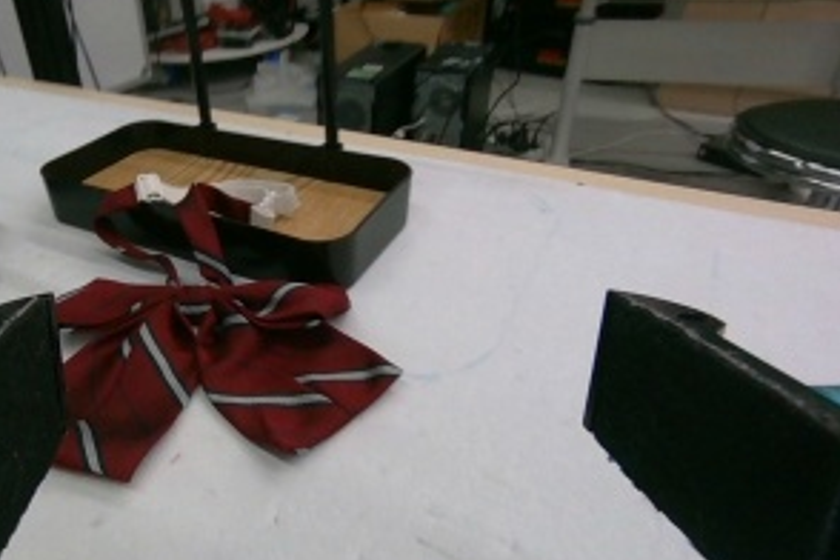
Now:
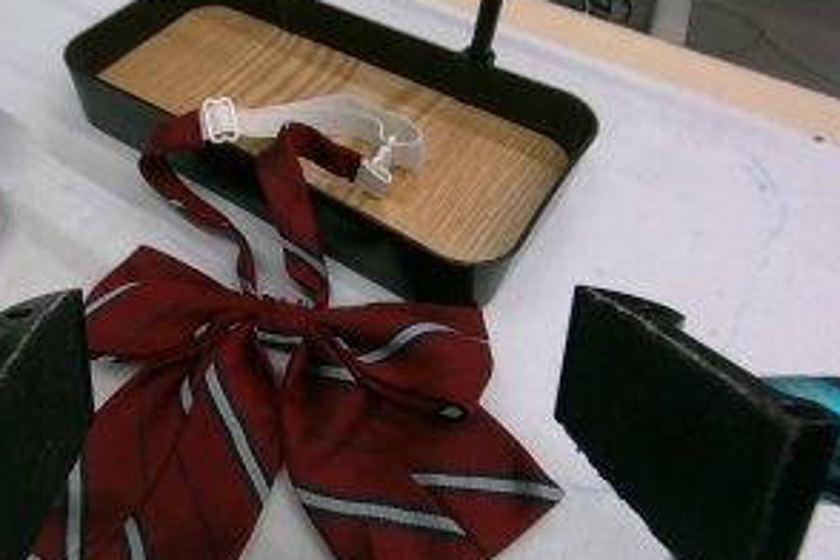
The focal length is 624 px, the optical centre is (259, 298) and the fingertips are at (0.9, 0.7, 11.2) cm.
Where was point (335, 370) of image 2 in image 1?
[234, 317]
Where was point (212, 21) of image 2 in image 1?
[151, 156]
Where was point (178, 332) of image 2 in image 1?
[119, 309]
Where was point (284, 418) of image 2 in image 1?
[198, 354]
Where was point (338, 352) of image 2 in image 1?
[236, 308]
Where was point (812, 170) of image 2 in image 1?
[577, 199]
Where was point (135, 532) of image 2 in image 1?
[86, 426]
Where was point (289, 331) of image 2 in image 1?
[201, 301]
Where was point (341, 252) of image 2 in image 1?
[245, 272]
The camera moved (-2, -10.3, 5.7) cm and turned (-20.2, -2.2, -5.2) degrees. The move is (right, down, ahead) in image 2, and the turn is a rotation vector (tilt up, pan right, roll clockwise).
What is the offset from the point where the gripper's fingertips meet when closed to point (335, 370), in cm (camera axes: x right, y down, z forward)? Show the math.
In image 1: (234, 317)
Lens distortion: small
Without the rotation = (234, 317) rotated by (20.2, 2.2, 5.2) degrees = (266, 89)
Shift in y = 89 − 370 = -281 px
Pixels from centre = 89 − 298 = -209 px
Depth = (focal length × move down − pixels from centre × move ahead) ÷ shift = (624 × (-10.3) − (-209) × 5.7) ÷ (-281) = (-6427.2 − (-1191.3)) ÷ (-281) = -5235.9 ÷ (-281) = 18.6 cm
Right of the camera = (x − centre x) × depth ÷ focal length = (335 − 259) × 18.6 ÷ 624 = 2.3 cm
Down from the camera = (y − centre y) × depth ÷ focal length = (370 − 298) × 18.6 ÷ 624 = 2.1 cm
Offset = (right, down, depth) − fingertips = (2.3, 2.1, 18.6) − (0.9, 0.7, 11.2) = (1.4, 1.4, 7.4) cm
Between the fingers? no
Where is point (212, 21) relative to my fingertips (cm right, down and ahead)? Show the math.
In image 1: (151, 156)
Lens distortion: small
Without the rotation = (151, 156) rotated by (20.2, 2.2, 5.2) degrees = (187, -116)
Shift in y = -116 − 21 = -137 px
Pixels from centre = -116 − 298 = -414 px
Depth = (focal length × move down − pixels from centre × move ahead) ÷ shift = (624 × (-10.3) − (-414) × 5.7) ÷ (-137) = (-6427.2 − (-2359.8)) ÷ (-137) = -4067.4 ÷ (-137) = 29.7 cm
Right of the camera = (x − centre x) × depth ÷ focal length = (212 − 259) × 29.7 ÷ 624 = -2.2 cm
Down from the camera = (y − centre y) × depth ÷ focal length = (21 − 298) × 29.7 ÷ 624 = -13.2 cm
Offset = (right, down, depth) − fingertips = (-2.2, -13.2, 29.7) − (0.9, 0.7, 11.2) = (-3.1, -13.9, 18.5) cm
Between the fingers? no
